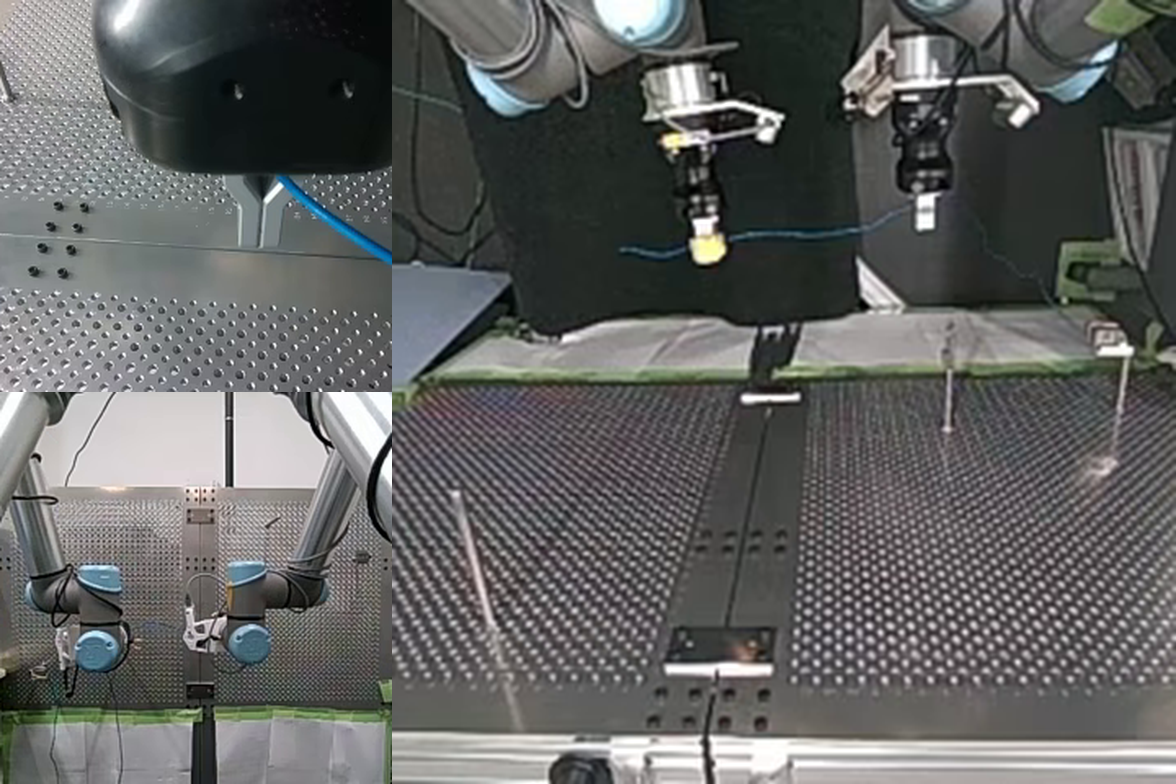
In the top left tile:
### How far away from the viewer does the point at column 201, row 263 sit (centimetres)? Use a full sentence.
The estimated depth of the point at column 201, row 263 from the camera is 52.8 cm.

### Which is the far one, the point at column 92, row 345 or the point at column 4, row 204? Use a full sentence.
For the point at column 92, row 345 versus the point at column 4, row 204, the deeper object is the point at column 4, row 204.

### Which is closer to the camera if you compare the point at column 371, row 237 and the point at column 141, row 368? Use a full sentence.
Comparing the point at column 371, row 237 with the point at column 141, row 368, the nearer to the camera is the point at column 141, row 368.

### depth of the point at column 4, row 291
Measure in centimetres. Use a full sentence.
In camera coordinates, the point at column 4, row 291 has a depth of 51.1 cm.

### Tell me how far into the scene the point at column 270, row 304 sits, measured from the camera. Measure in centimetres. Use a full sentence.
The photo places the point at column 270, row 304 at a depth of 49.3 cm.

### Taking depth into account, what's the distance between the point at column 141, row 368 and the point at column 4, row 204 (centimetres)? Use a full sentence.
The 3D distance between the point at column 141, row 368 and the point at column 4, row 204 comes to 26.4 cm.

